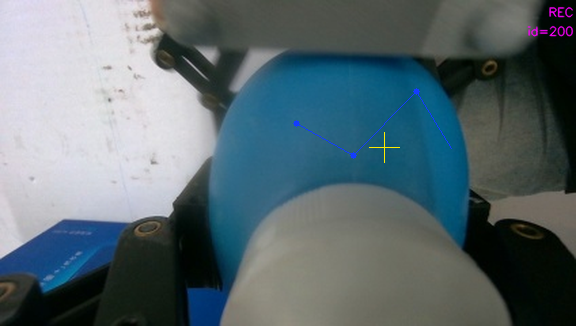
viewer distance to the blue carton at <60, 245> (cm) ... 30.7
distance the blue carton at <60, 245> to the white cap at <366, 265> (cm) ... 36.6
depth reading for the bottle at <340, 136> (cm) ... 7.9
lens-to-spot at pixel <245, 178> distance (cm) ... 8.4
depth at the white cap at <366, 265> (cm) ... 5.2
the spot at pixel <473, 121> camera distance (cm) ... 37.1
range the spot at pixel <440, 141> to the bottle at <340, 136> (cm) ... 2.9
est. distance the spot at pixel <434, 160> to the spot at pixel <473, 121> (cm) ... 35.4
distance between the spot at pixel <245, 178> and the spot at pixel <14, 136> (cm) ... 37.4
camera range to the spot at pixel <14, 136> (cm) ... 32.1
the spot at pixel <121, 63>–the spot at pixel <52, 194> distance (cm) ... 18.9
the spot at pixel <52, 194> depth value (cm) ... 34.5
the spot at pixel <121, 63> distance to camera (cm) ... 28.3
